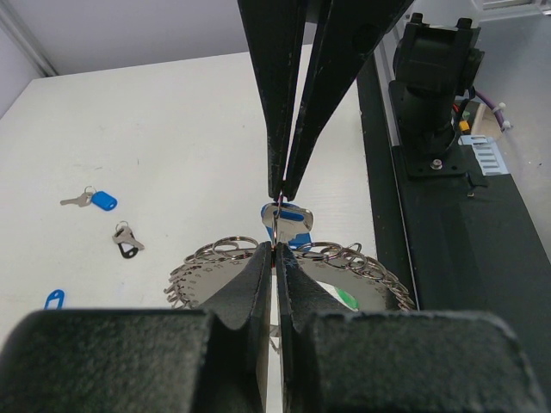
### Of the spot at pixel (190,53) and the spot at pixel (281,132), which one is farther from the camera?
the spot at pixel (190,53)

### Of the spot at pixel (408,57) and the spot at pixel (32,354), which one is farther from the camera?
the spot at pixel (408,57)

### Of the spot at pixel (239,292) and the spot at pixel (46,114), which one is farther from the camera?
the spot at pixel (46,114)

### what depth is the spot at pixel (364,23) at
approximately 9.4 cm

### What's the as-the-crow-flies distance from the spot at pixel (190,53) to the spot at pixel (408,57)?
approximately 51.9 cm

